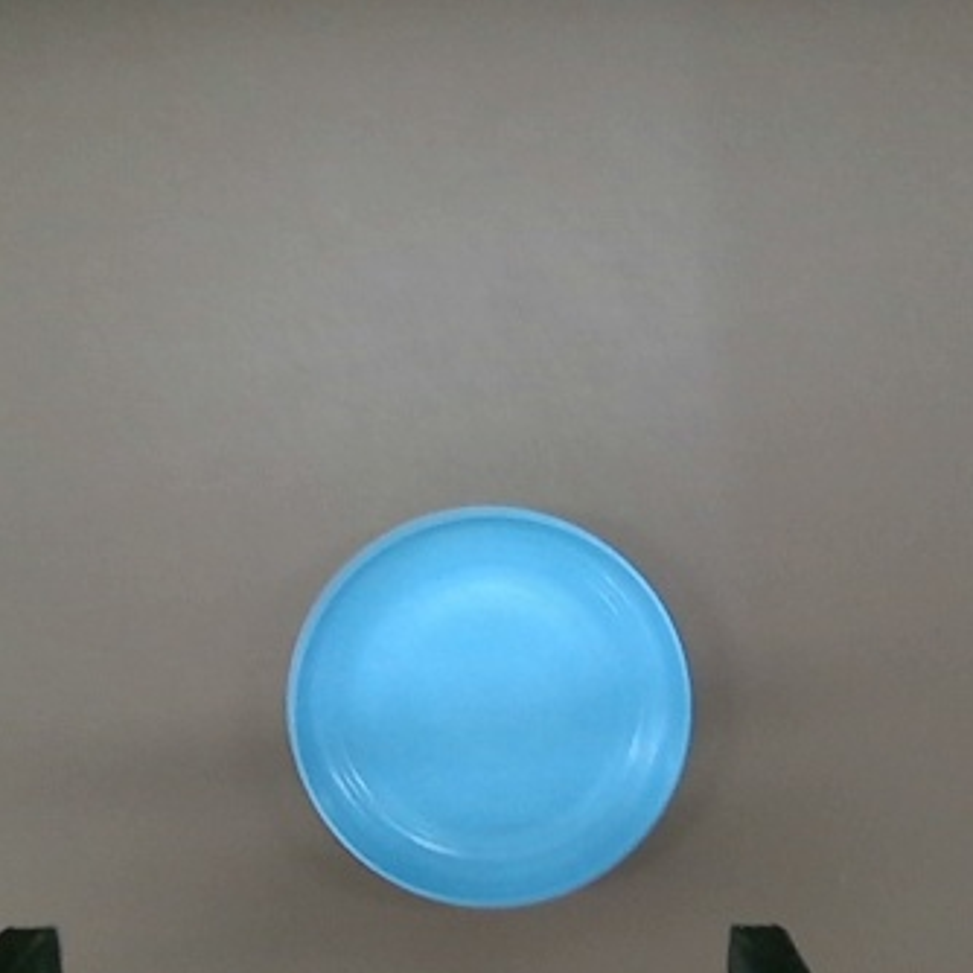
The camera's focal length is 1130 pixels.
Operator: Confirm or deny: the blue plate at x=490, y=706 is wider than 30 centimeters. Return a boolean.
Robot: False
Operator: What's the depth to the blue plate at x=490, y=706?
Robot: The depth is 57.5 centimeters.
